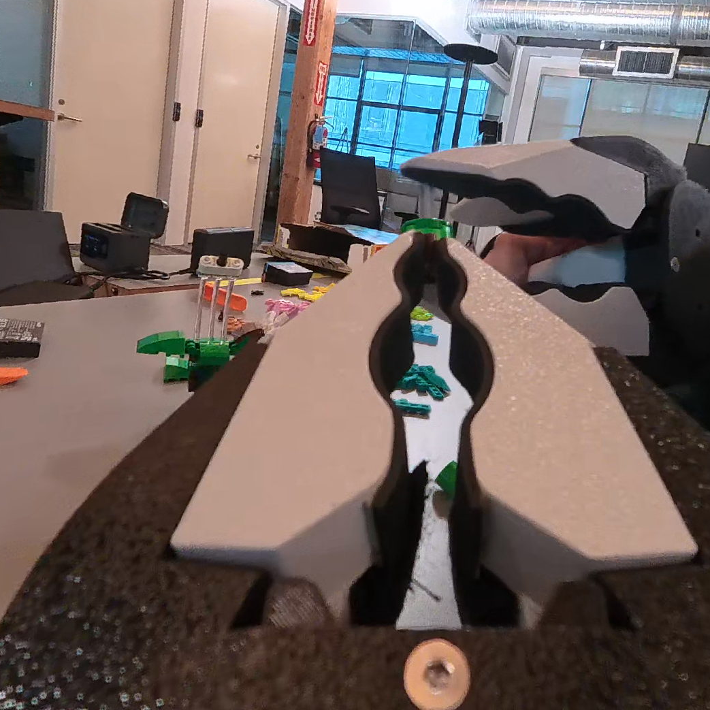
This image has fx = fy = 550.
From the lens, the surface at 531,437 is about 7.7 centimeters away.
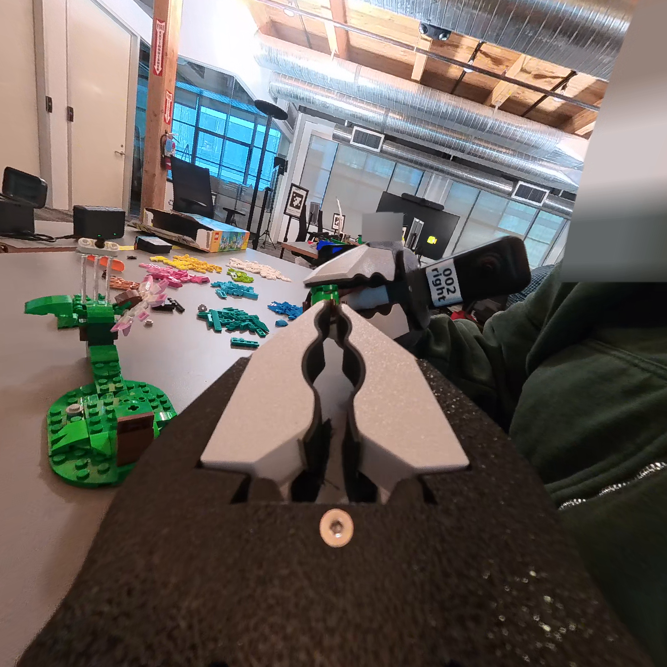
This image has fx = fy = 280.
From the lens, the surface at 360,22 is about 374.0 centimeters away.
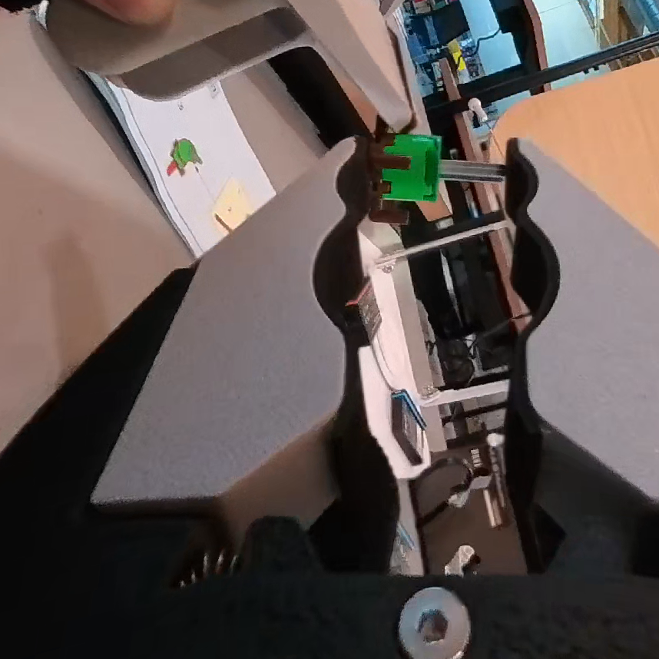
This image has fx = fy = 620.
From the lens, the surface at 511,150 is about 11.6 centimeters away.
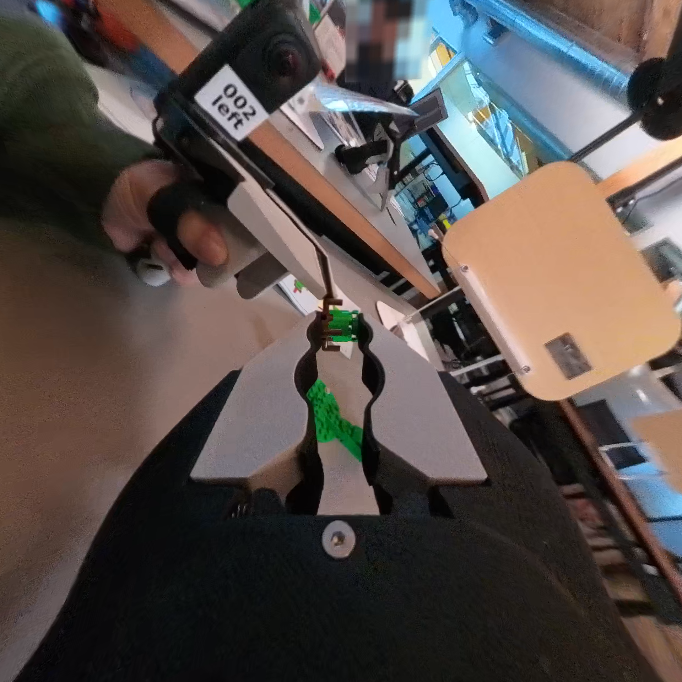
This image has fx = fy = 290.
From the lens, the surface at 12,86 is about 12.9 centimeters away.
